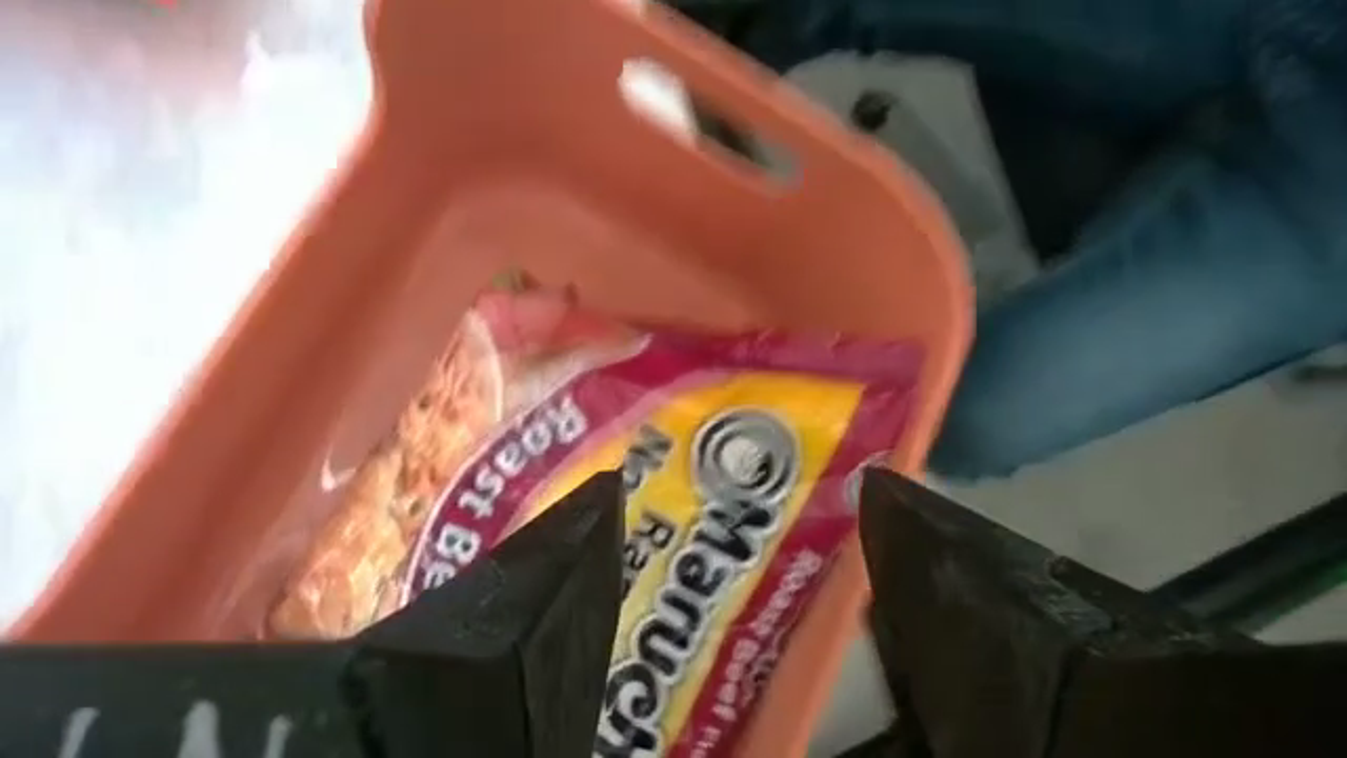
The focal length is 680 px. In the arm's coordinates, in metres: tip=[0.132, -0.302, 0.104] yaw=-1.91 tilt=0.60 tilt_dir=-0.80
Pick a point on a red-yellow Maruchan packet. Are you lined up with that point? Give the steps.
Red-yellow Maruchan packet: pixel (548, 424)
Spot straight below the gripper: (667, 507)
Gap right in the image ≈ -0.026 m
Gap up in the image ≈ 0.019 m
Image right, in the arm's axes = (cos(yaw), sin(yaw)) = (cos(-1.91), sin(-1.91)) = (-0.333, -0.943)
Image up, in the arm's axes = (-sin(yaw), cos(yaw)) = (0.943, -0.333)
Move = gap right · image right + gap up · image up = -0.026 · (-0.333, -0.943) + 0.019 · (0.943, -0.333) = (0.027, 0.018) m
Goal = tip + move = (0.132, -0.302) + (0.027, 0.018) = (0.159, -0.284) m
Distance to move = √(0.027² + 0.018²) = 0.032 m
Lined up (within 0.02 m)? 0.032 ≥ 0.02, so no
